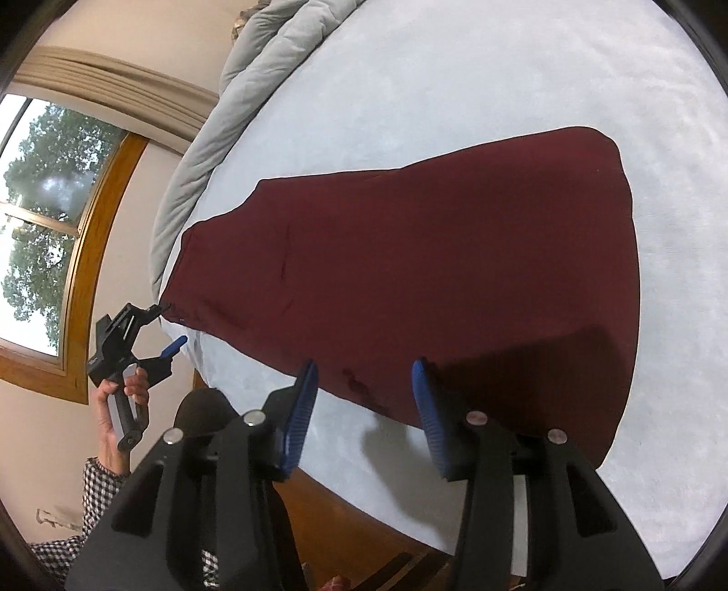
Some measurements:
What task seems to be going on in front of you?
A dark red piece of clothing is being laid out or folded on a bed.
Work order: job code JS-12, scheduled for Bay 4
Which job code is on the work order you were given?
The job code is JS-12.
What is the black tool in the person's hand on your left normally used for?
Gripping and moving things
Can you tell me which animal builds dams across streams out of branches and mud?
Beavers build dams out of branches and mud.
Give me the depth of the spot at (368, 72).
The depth is 308 millimetres.
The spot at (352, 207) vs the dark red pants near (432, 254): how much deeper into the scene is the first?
54 millimetres farther.
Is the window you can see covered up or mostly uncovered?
The window is mostly uncovered, with trees visible through it.
